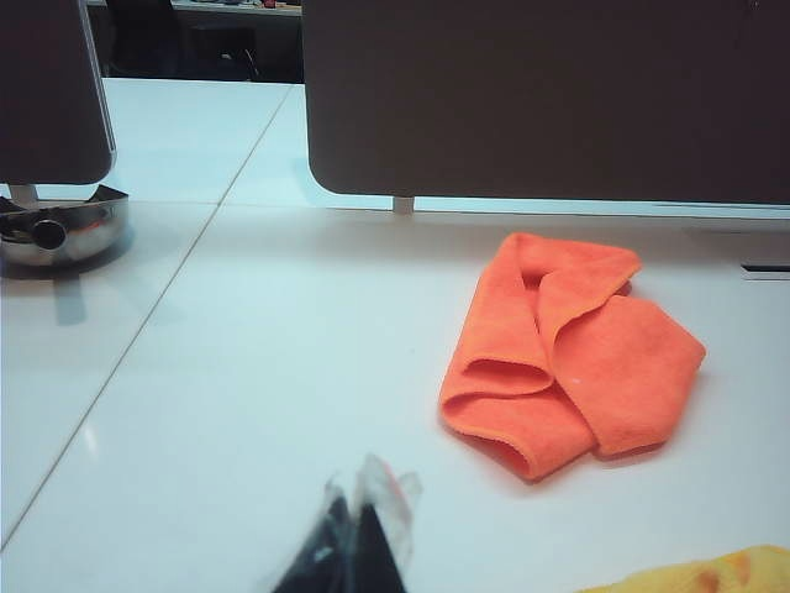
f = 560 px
Does reaching the orange cloth located at column 569, row 367 mean moving the hand left or right?
Answer: Right
how far ahead along the gripper direction is the orange cloth located at column 569, row 367
Answer: 23.1 cm
If the gripper were to line up with the yellow cloth located at column 758, row 568, would it shift left or right?
Answer: Right
